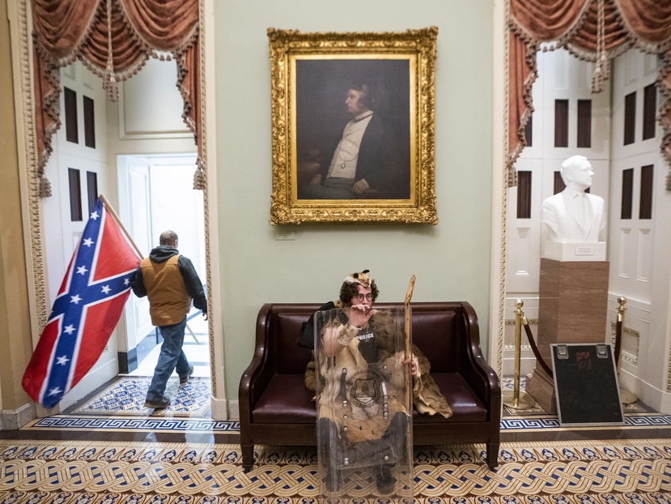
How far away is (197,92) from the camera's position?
3.03 m

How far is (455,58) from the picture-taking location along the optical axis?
289 centimetres

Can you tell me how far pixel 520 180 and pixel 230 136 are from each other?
9.81ft

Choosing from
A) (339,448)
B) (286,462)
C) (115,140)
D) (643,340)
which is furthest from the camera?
(115,140)

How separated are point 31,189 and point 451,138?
3544 millimetres

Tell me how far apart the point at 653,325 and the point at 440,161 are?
2.43 metres

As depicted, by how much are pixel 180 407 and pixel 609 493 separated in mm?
3381

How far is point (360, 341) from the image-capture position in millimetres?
2170

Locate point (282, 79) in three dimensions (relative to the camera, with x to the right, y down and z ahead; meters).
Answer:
(-0.42, -1.39, 2.92)

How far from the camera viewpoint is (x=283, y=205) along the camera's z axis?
302 centimetres

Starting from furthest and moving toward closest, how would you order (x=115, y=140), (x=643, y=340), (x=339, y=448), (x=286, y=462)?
(x=115, y=140), (x=643, y=340), (x=286, y=462), (x=339, y=448)

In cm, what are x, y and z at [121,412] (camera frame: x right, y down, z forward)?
(-191, 144, 342)

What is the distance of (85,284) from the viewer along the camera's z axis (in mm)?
3091

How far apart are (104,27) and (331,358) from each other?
315 cm

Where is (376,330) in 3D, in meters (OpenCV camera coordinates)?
(0.25, 0.47, 2.18)

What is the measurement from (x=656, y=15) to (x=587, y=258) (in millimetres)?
1983

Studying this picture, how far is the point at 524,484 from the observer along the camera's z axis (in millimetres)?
2313

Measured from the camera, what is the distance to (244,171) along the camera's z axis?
3.09 meters

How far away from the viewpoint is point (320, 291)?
3145 mm

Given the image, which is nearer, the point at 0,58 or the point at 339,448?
the point at 339,448

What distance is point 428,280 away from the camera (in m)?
3.08

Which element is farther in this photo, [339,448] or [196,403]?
[196,403]
